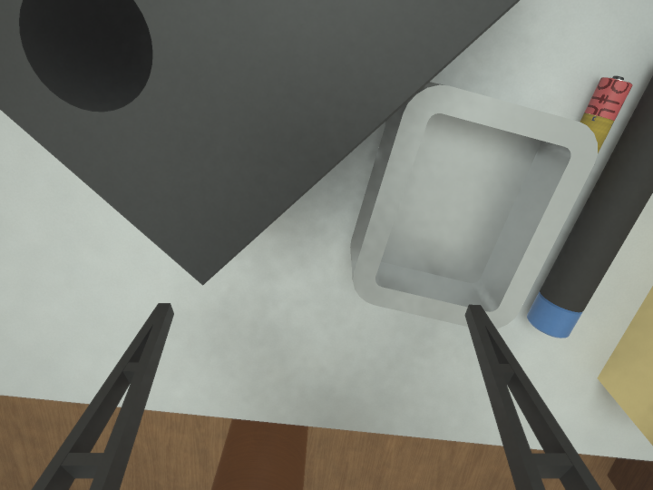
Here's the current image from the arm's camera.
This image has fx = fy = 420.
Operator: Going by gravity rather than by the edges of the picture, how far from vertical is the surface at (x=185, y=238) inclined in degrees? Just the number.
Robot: 90
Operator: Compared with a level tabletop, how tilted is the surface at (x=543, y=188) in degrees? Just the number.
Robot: 90
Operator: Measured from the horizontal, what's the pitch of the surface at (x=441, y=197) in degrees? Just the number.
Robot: 0
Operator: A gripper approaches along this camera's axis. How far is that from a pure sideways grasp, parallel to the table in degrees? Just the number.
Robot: 67
